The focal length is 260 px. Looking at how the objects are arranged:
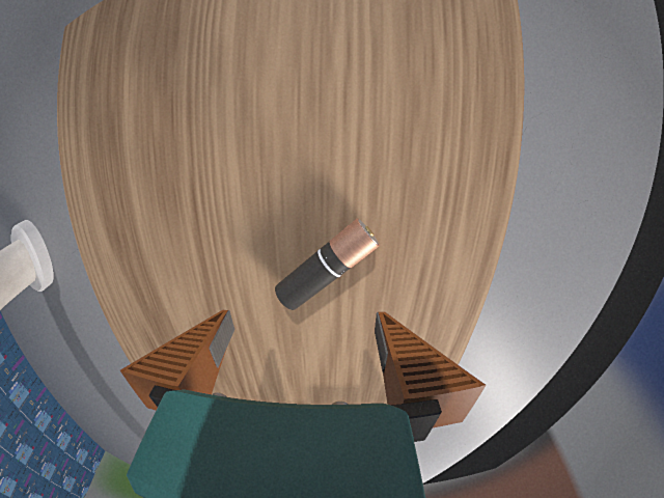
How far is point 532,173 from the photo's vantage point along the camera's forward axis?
0.470 ft

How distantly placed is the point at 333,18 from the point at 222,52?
0.068 meters

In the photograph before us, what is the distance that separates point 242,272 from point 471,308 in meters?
0.183

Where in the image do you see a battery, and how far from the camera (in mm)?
(327, 265), 149 mm

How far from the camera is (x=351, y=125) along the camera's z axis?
0.135 m

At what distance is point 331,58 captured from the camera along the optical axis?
119 mm

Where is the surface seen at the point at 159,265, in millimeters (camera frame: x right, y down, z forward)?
(-136, 13, 173)

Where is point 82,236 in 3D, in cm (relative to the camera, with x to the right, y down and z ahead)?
(-23.2, -1.2, 16.2)

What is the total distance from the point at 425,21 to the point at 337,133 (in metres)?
0.094

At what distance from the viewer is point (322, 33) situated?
112mm

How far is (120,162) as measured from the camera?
0.138 meters

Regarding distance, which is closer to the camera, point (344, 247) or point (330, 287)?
point (344, 247)

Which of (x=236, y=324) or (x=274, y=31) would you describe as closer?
(x=274, y=31)

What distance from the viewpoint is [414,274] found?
17.6 centimetres

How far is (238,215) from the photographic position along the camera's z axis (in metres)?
0.157

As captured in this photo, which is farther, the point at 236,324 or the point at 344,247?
the point at 236,324

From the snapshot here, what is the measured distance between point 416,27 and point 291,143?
0.106 meters

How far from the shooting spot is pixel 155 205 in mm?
153
